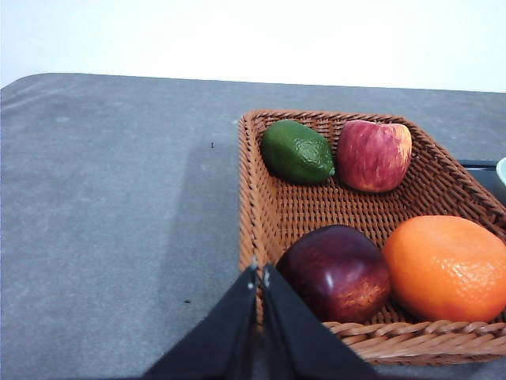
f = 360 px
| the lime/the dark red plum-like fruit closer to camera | the dark red plum-like fruit |
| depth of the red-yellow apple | 330mm |
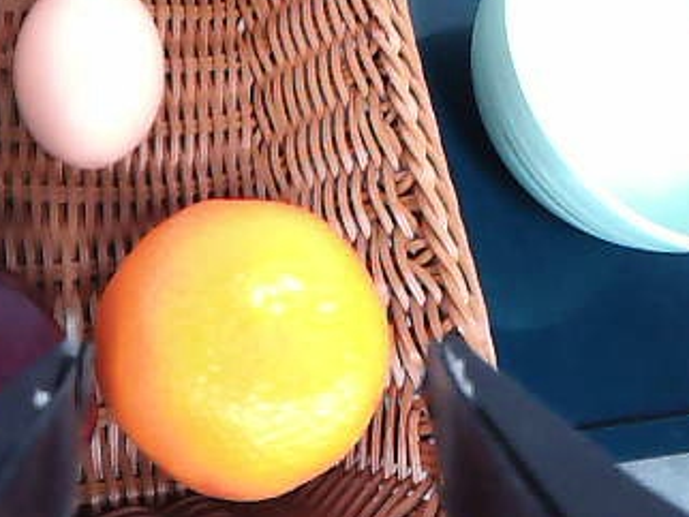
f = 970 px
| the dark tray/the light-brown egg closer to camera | the light-brown egg |
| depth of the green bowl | 396mm |
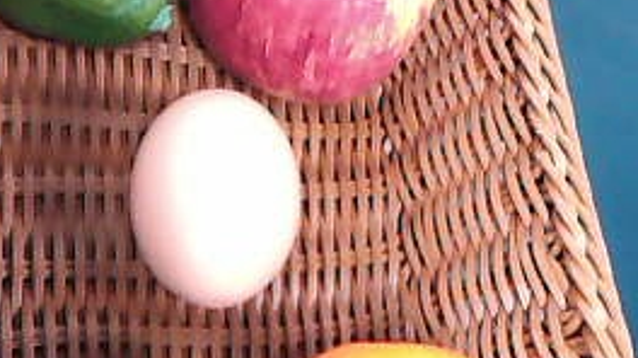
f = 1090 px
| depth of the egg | 270mm |
